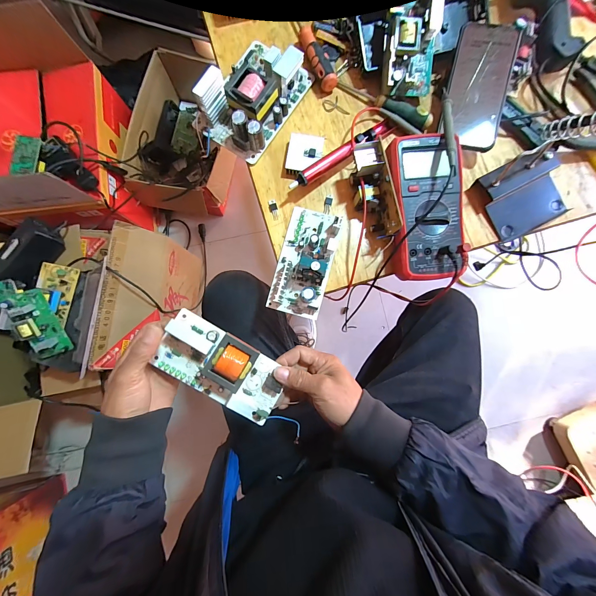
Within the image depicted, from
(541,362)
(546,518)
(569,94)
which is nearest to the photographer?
(546,518)

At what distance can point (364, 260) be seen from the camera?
394 mm

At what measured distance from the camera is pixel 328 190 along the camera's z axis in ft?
1.318

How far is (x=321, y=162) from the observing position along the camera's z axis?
0.374 metres

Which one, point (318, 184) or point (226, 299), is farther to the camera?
point (226, 299)

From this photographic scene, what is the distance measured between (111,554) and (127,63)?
1.394 m

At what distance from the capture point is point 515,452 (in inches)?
35.06

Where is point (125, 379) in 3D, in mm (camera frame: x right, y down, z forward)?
(-184, 87, 298)

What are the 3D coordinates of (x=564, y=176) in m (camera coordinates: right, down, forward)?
(0.383, -0.174, 0.403)

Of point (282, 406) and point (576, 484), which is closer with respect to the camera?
point (282, 406)

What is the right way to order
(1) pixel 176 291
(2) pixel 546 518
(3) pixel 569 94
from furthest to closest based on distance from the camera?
(1) pixel 176 291
(3) pixel 569 94
(2) pixel 546 518

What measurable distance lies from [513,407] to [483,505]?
0.809m

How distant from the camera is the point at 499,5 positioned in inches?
16.87

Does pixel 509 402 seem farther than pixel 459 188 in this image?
Yes

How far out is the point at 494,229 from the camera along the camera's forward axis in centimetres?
39.6

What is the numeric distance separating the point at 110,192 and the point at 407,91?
72.3 cm

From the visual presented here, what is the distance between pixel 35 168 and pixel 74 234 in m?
0.156

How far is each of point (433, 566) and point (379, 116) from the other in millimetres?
523

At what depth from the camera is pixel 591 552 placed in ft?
0.843

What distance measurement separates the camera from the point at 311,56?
1.303ft

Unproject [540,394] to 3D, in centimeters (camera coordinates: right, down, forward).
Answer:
(77.7, 31.0, 89.7)

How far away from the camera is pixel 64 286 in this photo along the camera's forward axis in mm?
554

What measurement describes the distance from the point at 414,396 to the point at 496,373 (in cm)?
64.6
